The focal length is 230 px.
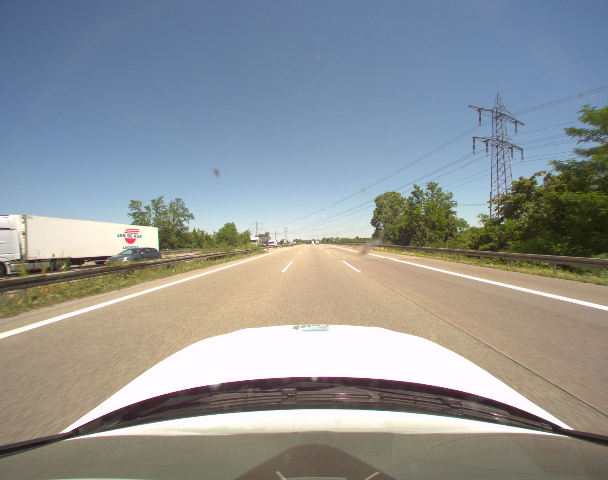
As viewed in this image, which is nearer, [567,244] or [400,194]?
[567,244]

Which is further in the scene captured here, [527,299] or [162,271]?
[162,271]

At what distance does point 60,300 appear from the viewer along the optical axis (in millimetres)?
6235

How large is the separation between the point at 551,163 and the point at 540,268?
6.55 meters

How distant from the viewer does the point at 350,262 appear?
15.5 meters

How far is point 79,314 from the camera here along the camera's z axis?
5.00m

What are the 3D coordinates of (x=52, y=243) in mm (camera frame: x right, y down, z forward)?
(-19139, 382, 17036)

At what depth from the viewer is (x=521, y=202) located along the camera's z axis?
1734 cm

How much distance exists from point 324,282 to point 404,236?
29755mm

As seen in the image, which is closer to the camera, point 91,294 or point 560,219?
point 91,294

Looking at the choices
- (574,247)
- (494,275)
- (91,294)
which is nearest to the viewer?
(91,294)

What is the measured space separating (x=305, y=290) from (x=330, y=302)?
1698 mm

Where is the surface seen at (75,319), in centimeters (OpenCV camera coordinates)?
(-490, 168, 478)

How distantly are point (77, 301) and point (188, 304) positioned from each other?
352 centimetres

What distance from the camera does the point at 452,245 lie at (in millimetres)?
26189

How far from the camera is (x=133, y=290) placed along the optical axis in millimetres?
7540

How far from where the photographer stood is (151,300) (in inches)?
244

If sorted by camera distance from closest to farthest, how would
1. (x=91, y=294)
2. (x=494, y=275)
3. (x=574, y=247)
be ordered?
(x=91, y=294), (x=494, y=275), (x=574, y=247)

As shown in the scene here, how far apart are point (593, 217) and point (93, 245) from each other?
1368 inches

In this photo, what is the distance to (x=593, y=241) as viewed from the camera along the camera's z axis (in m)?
10.9

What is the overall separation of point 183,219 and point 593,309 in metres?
58.0

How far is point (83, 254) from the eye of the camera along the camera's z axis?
19351 millimetres

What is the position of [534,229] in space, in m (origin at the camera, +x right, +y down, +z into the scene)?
(14.70, -0.60, 14.77)
